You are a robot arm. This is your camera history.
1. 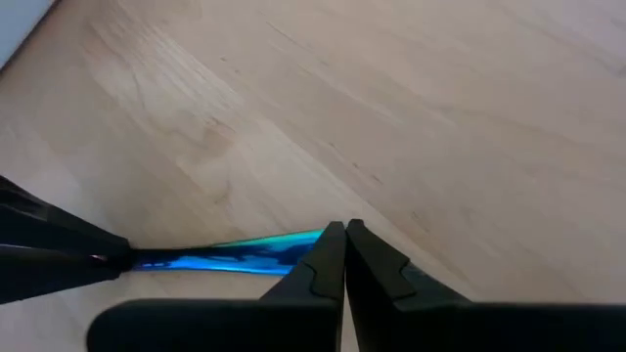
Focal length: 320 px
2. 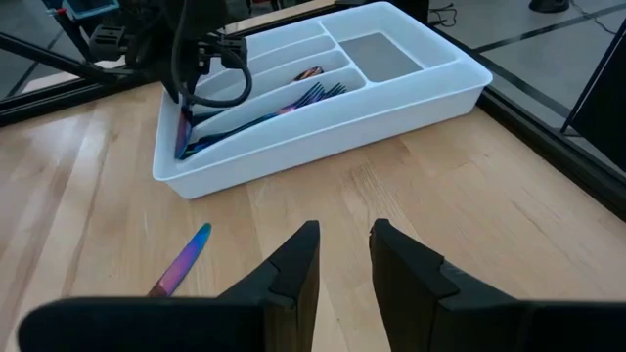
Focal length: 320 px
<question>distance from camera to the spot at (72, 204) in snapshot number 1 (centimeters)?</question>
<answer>17.5</answer>
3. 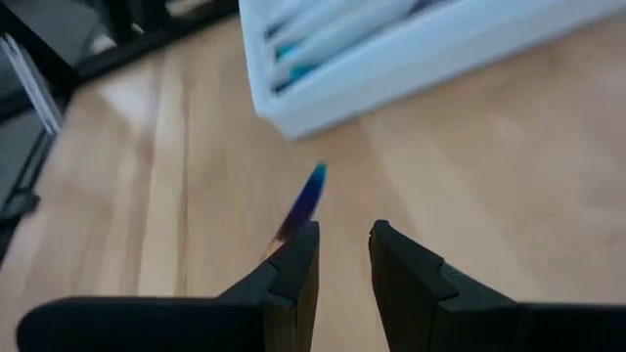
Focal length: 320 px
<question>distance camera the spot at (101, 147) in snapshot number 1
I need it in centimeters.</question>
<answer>17.6</answer>
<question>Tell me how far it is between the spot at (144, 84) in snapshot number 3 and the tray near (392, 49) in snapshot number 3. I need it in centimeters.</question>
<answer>41.2</answer>
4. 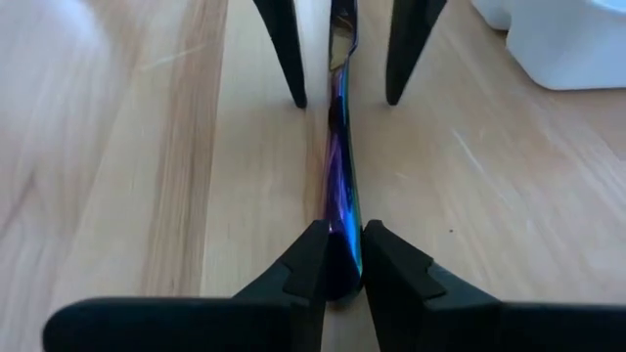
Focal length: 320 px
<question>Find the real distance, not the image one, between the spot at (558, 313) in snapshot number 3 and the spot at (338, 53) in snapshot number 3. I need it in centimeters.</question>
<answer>37.5</answer>
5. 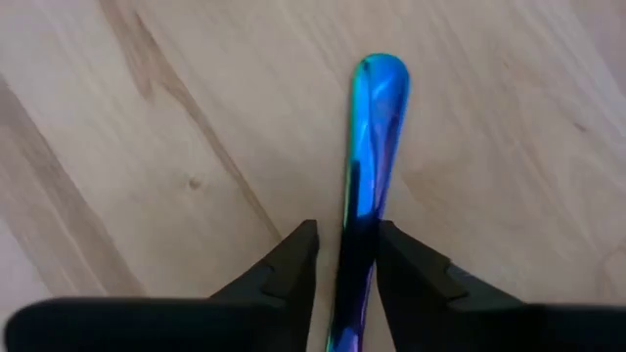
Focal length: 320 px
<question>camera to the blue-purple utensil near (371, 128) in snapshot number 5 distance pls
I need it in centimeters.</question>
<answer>9.9</answer>
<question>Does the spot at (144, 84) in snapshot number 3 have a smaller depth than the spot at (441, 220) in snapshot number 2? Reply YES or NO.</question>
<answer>NO</answer>
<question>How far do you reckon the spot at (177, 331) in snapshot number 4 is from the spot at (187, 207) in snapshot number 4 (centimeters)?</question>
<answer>8.6</answer>
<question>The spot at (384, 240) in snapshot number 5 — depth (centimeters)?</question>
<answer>9.0</answer>
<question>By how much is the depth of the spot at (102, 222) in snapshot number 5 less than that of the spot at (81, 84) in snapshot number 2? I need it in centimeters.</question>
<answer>50.1</answer>
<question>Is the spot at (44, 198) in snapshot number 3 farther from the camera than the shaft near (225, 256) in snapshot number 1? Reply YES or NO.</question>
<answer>YES</answer>
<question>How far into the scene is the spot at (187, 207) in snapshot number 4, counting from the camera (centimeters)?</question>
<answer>11.5</answer>
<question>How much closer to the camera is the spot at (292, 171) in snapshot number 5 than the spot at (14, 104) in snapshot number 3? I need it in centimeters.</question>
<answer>46.4</answer>
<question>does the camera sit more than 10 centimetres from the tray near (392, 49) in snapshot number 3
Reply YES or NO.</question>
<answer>YES</answer>
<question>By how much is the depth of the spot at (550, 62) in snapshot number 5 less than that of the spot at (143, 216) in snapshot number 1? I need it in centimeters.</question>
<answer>5.4</answer>
